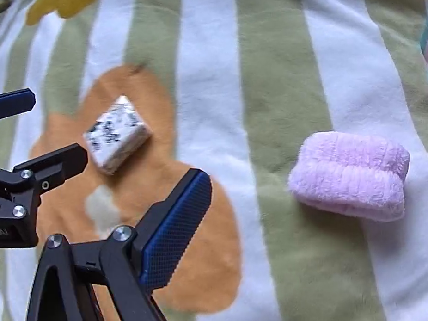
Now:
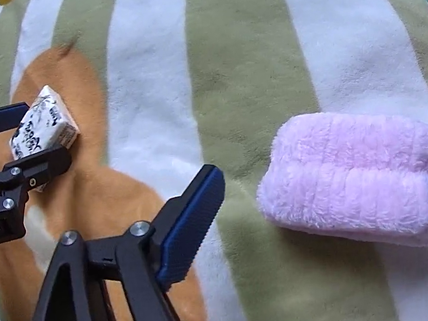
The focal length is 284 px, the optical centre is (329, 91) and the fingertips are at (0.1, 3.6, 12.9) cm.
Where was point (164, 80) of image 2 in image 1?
[223, 101]
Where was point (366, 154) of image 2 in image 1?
[356, 158]
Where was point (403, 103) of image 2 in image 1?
[390, 128]
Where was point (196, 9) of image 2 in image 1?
[246, 51]
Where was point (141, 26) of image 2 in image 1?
[203, 59]
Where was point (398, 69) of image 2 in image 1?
[389, 104]
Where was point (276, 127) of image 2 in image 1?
[303, 139]
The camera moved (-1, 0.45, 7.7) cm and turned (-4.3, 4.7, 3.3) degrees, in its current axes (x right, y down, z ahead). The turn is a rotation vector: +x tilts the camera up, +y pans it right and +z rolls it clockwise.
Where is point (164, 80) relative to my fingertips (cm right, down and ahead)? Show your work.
Match in image 1: (223, 101)
Lens distortion: too large to triangulate
Depth ≈ 16.0 cm
Right of the camera ≈ -10.6 cm
Down from the camera ≈ -0.7 cm
Offset = (right, down, depth) - fingertips = (-10.6, -0.7, 16.0) - (0.1, 3.6, 12.9) = (-10.7, -4.3, 3.1) cm
Between the fingers? no
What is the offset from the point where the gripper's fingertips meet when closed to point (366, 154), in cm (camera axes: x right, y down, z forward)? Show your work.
Match in image 1: (356, 158)
Lens distortion: small
Without the rotation = (356, 158) rotated by (4.3, -4.7, -3.3) degrees = (336, 135)
Shift in x = 336 - 366 = -30 px
Pixels from centre = 336 - 329 = 7 px
Depth = (focal length × move right - pixels from centre × move ahead) / shift = (284 × (-1) - 7 × 7.7) / (-30) = (-284 - 53.9) / (-30) = -337.9 / (-30) = 11.3 cm
Right of the camera = (x - centre x) × depth / focal length = (366 - 329) × 11.3 / 284 = 1.5 cm
Down from the camera = (y - centre y) × depth / focal length = (154 - 91) × 11.3 / 284 = 2.5 cm
Offset = (right, down, depth) - fingertips = (1.5, 2.5, 11.3) - (0.1, 3.6, 12.9) = (1.4, -1.1, -1.6) cm
Between the fingers? maybe
